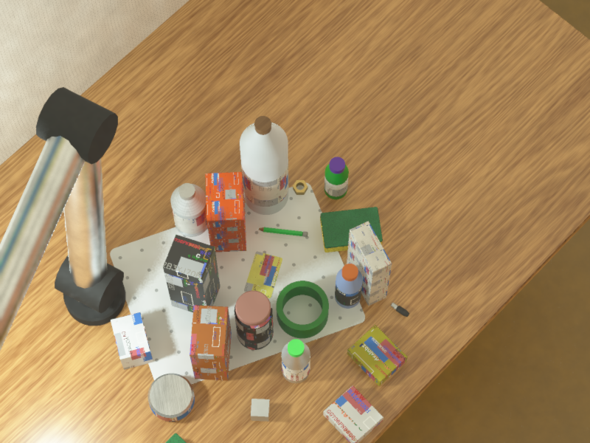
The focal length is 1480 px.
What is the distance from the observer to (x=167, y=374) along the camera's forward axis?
8.997 ft

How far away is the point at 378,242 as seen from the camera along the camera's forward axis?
2685mm

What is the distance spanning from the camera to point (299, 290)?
2814 mm

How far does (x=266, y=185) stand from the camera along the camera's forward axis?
277.4 cm

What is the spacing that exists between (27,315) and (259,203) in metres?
0.491

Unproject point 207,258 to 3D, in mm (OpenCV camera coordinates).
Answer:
(-156, 65, 2645)

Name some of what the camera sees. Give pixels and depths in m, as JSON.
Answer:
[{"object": "bottle", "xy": [348, 286], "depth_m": 2.733}, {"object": "pencil", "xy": [284, 232], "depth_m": 2.878}]

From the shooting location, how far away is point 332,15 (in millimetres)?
3078

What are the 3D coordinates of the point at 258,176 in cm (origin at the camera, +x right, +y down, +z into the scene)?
(-6.7, -8.4, 273.7)

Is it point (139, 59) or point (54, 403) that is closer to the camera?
point (54, 403)

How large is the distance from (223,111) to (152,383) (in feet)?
1.942

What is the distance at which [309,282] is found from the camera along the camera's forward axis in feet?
9.177

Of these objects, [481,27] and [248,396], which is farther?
[481,27]

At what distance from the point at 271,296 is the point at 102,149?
618 mm

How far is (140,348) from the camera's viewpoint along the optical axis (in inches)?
107.47

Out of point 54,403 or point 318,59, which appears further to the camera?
point 318,59

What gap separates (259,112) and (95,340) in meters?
0.570

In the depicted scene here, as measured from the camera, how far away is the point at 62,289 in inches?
107.44
